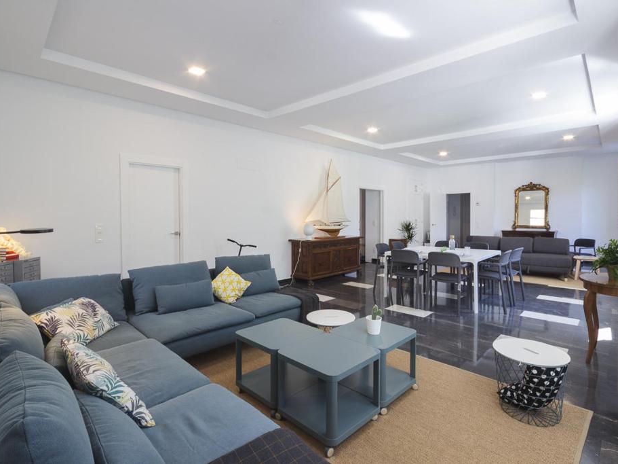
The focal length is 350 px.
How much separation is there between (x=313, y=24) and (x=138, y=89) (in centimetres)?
239

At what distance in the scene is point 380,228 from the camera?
9087 millimetres

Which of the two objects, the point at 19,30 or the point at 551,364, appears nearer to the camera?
the point at 551,364

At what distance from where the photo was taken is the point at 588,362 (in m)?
3.04

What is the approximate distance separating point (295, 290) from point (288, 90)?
2.48m

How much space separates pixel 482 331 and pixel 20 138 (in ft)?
17.8

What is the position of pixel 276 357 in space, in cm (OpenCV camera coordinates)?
(-21, 82, 230)

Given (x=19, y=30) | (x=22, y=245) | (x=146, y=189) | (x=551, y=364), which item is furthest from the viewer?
(x=146, y=189)

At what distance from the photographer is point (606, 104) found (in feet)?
14.8

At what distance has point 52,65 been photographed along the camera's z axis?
3.49 metres

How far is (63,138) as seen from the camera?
13.1 ft

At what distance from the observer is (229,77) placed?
3988 millimetres

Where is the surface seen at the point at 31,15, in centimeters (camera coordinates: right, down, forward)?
(-204, -159, 263)

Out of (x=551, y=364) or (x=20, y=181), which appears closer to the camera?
(x=551, y=364)

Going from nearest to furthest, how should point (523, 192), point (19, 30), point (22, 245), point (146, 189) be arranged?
point (19, 30)
point (22, 245)
point (146, 189)
point (523, 192)

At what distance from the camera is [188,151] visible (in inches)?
201

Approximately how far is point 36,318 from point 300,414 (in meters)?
1.88

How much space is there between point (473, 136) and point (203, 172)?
496cm

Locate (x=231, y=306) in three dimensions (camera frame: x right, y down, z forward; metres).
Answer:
(-0.77, 0.74, 3.52)

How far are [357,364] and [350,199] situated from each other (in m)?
5.99

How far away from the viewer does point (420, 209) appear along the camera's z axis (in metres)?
10.5

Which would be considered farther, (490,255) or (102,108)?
(490,255)

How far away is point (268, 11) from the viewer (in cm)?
271
